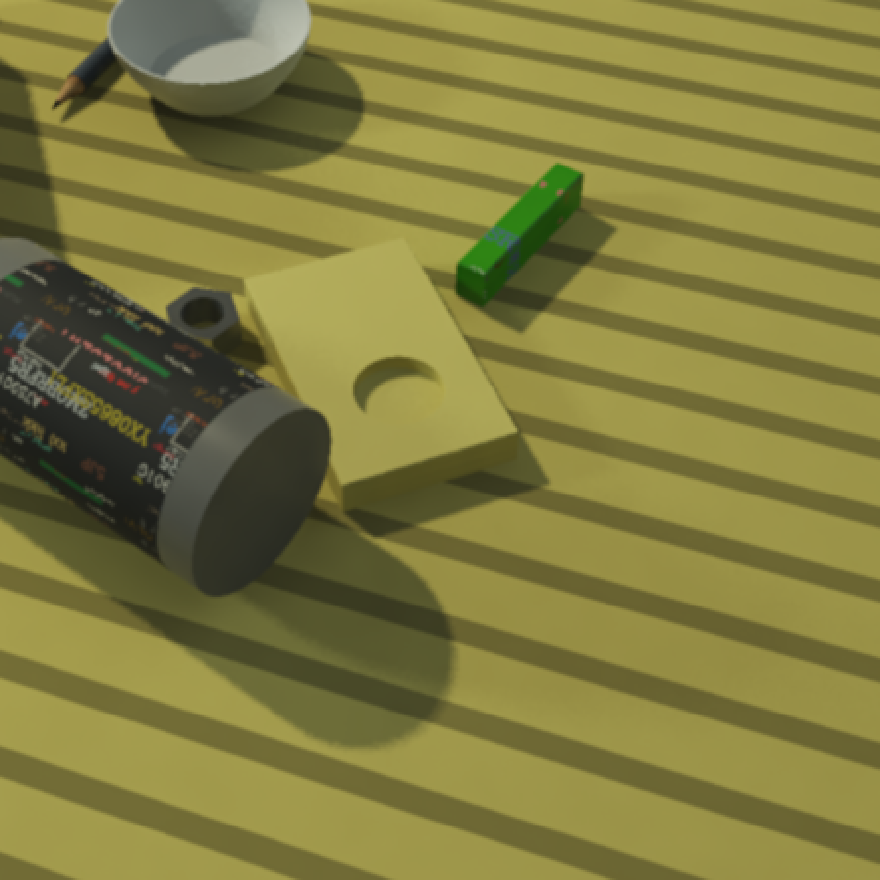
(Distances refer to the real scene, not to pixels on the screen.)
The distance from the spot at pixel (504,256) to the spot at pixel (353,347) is 0.07 metres.
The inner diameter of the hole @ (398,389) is 0.03 metres.
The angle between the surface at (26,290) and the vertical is 88 degrees.
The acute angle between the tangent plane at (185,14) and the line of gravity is 35 degrees.
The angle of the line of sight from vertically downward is 40 degrees.
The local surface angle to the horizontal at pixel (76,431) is 51 degrees.
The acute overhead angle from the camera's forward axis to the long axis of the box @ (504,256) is 32 degrees.
